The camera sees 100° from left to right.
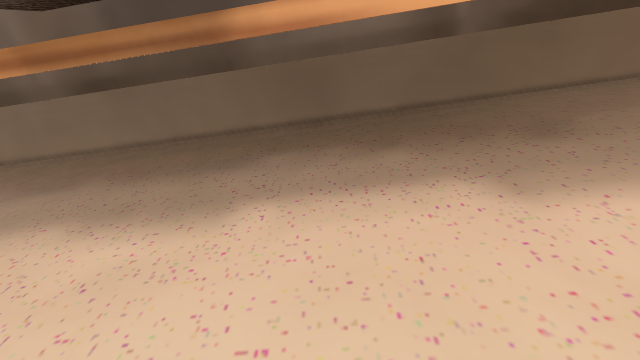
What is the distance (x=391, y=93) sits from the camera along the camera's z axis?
1.33m

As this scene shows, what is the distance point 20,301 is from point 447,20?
3.836 feet

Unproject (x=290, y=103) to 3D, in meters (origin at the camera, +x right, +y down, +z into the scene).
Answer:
(-0.147, -0.380, 1.356)

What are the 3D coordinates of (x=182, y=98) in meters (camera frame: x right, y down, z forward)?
(-0.680, -0.403, 1.349)

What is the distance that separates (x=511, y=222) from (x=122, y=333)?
78.5cm

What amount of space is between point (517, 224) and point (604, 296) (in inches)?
7.05

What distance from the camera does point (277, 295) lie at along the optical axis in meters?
0.51

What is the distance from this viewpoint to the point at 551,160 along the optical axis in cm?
76.8

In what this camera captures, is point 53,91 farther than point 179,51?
Yes

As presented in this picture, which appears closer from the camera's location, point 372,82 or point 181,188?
point 181,188

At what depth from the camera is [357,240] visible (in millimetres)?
601

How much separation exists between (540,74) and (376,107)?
2.523ft

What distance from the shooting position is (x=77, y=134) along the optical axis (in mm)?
1446

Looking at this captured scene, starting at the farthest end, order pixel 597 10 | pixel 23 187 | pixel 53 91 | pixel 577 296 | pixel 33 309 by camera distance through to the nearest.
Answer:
pixel 23 187 > pixel 53 91 > pixel 597 10 > pixel 33 309 > pixel 577 296

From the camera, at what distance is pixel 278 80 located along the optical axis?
130.3 centimetres

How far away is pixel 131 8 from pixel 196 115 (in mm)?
744

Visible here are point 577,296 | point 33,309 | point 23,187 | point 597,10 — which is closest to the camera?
point 577,296

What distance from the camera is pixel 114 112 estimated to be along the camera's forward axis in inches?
54.57

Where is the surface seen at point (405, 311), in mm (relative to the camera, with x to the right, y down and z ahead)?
(139, 213, 442)

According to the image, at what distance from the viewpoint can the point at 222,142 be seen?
1.33 metres

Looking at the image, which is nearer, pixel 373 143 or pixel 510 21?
pixel 510 21

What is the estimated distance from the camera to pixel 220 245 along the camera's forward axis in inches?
25.75

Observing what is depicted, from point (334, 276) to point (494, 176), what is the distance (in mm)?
532
